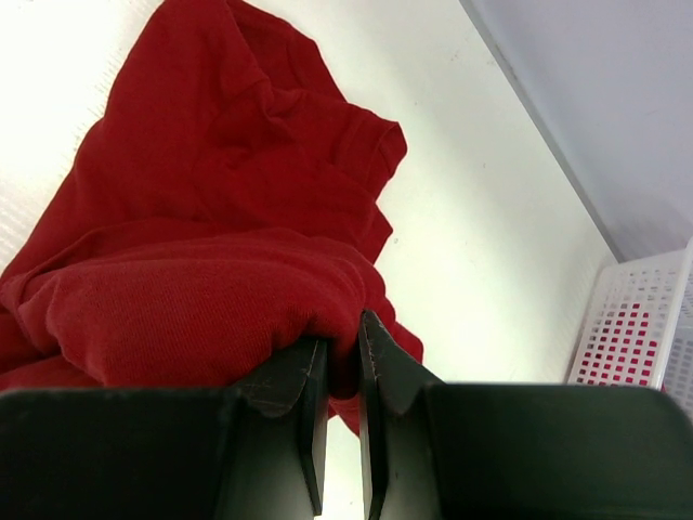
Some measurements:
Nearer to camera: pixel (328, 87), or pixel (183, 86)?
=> pixel (183, 86)
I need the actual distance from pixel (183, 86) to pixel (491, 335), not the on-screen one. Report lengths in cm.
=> 34.6 centimeters
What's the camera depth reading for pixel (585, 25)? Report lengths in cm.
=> 37.9 centimeters
